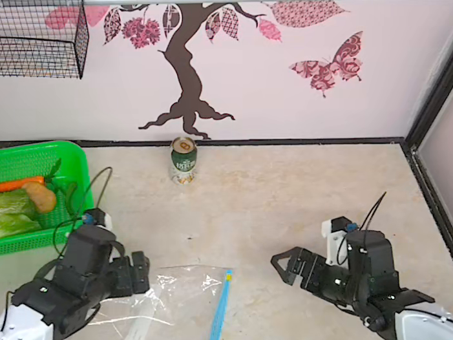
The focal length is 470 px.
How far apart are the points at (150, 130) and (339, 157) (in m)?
0.493
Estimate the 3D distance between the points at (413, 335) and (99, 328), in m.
0.555
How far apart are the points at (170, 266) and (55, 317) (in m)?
0.464
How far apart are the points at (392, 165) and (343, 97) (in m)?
0.212
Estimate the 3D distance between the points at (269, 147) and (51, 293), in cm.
78.3
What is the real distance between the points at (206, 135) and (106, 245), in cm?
67.5
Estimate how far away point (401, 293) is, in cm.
67.9
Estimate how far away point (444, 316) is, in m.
0.592
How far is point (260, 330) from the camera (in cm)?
91.7
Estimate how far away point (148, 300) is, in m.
0.919
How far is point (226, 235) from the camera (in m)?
1.054
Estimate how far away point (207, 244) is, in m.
1.050
